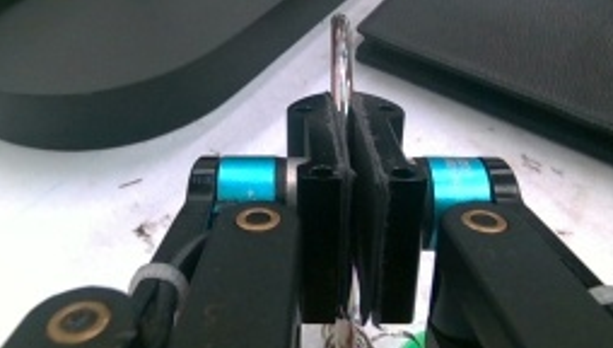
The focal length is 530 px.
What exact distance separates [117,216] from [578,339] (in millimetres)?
160

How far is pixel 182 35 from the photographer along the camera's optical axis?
0.805 feet

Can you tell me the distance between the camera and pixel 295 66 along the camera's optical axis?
0.769 ft

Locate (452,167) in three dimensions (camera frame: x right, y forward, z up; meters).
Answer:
(0.025, 0.089, 0.001)

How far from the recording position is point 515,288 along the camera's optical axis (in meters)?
0.06

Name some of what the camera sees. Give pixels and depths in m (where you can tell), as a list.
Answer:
- tray [85,102]: 0.181 m
- key ring [339,61]

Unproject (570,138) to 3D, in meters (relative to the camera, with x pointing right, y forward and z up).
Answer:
(0.103, 0.206, 0.014)

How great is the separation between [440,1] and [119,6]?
0.16m

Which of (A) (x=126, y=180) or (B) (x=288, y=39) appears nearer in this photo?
(A) (x=126, y=180)

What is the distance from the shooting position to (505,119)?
215 millimetres

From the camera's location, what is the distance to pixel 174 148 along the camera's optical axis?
20.4 centimetres

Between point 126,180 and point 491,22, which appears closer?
point 126,180

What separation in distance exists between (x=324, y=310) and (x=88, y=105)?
0.13 m

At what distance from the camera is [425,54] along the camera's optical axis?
0.21 metres

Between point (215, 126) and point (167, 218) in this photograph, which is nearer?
point (167, 218)

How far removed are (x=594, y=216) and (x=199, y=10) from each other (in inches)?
7.74

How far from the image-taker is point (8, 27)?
246 millimetres

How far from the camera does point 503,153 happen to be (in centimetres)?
20.7
